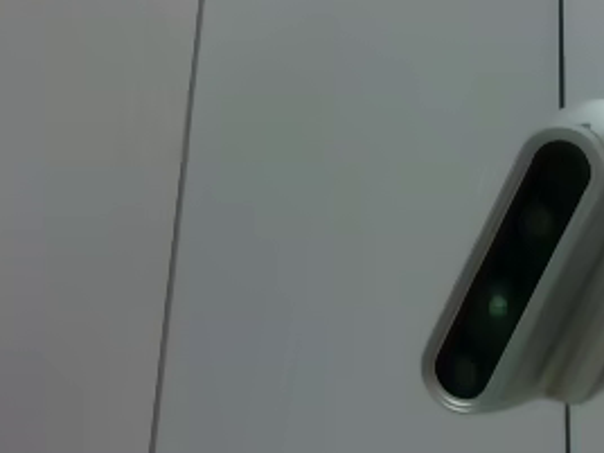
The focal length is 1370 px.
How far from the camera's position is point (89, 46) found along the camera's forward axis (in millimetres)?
661

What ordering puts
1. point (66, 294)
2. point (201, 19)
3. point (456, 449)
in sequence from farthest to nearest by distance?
point (456, 449) → point (201, 19) → point (66, 294)

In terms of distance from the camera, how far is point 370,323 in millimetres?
829

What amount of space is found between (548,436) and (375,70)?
0.290m

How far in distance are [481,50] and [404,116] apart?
0.135 metres

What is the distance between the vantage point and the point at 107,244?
2.140ft

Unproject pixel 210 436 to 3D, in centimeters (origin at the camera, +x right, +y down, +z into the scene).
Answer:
(-4.6, 10.5, 69.6)

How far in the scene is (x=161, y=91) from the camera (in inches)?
27.64

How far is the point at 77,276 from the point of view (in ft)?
2.075

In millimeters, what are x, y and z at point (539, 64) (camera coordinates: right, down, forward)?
(183, -126, 1079)

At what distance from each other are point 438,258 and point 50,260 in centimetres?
35.0

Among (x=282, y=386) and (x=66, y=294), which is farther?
(x=282, y=386)

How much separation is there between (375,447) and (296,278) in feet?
0.373

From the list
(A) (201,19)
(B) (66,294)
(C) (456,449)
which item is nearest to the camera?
(B) (66,294)

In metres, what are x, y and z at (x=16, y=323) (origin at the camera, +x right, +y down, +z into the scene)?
(-0.125, 0.043, 0.599)

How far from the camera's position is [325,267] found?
0.801 metres

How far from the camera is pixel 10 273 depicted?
0.598 metres

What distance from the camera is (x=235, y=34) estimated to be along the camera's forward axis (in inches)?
29.99

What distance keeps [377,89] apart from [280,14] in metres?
0.104

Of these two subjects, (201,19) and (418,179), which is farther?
(418,179)

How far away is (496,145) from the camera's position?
3.282ft

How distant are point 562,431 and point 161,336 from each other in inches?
16.64
